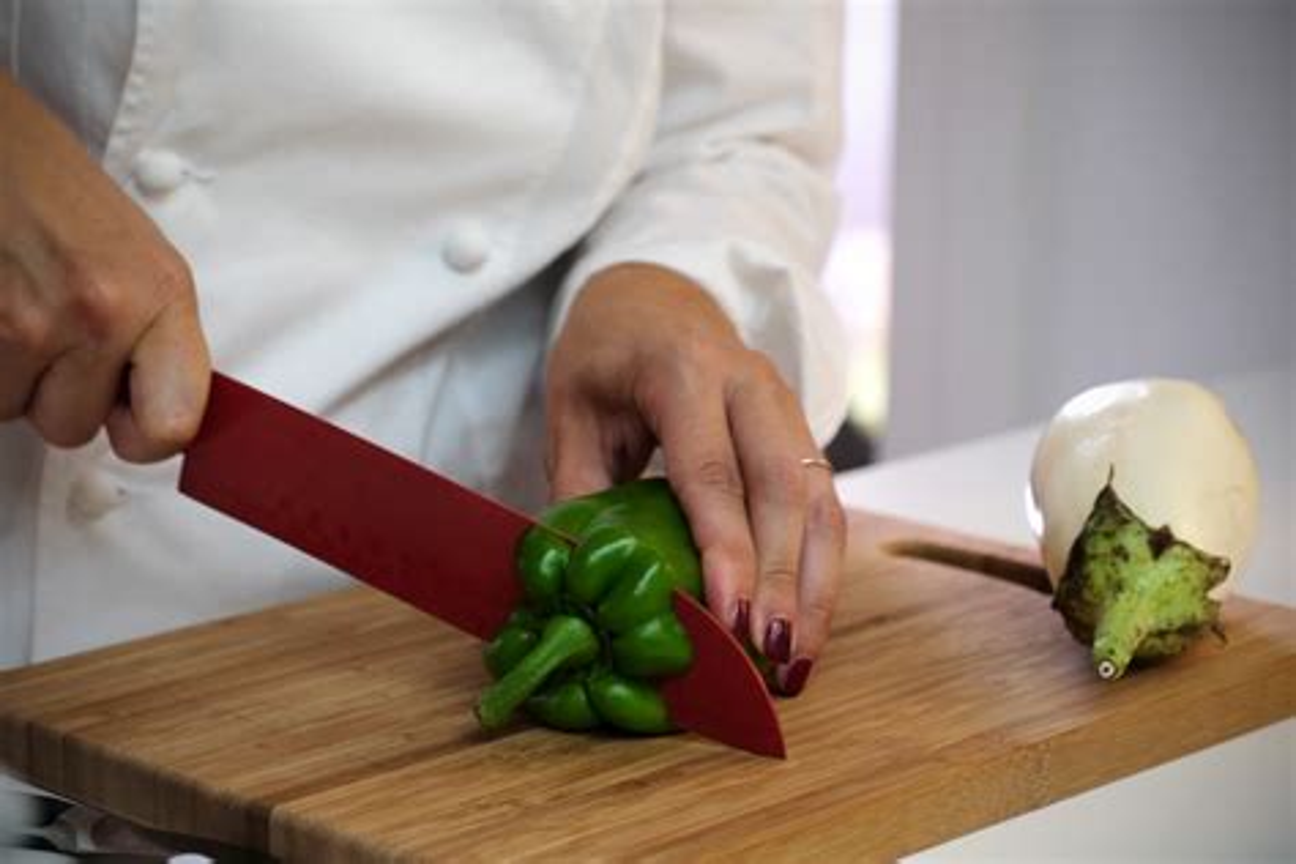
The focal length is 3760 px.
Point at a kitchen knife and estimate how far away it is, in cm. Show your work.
Position in the image: (427, 542)
Edge pixels: (203, 427), (777, 723)
Size in the image = √((777 - 203)² + (723 - 427)²) = 646 px
Real size ≈ 20.3 cm
Distance = focal length × real size / size in the image = 3760 × 20.3 / 646 = 118.2 cm
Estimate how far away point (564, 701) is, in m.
1.16
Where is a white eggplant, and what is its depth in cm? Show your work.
Position in the image: (1141, 515)
Edge pixels: (1122, 673), (1152, 381)
Size in the image = √((1152 - 1122)² + (673 - 381)²) = 294 px
Real size ≈ 9.7 cm
Distance = focal length × real size / size in the image = 3760 × 9.7 / 294 = 124.1 cm
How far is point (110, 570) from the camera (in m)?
1.31
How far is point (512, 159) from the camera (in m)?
1.34
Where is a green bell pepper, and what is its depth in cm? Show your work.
Position in the image: (597, 613)
Edge pixels: (548, 723), (657, 479)
Size in the image = √((657 - 548)² + (723 - 479)²) = 267 px
Real size ≈ 8.2 cm
Distance = focal length × real size / size in the image = 3760 × 8.2 / 267 = 115.5 cm
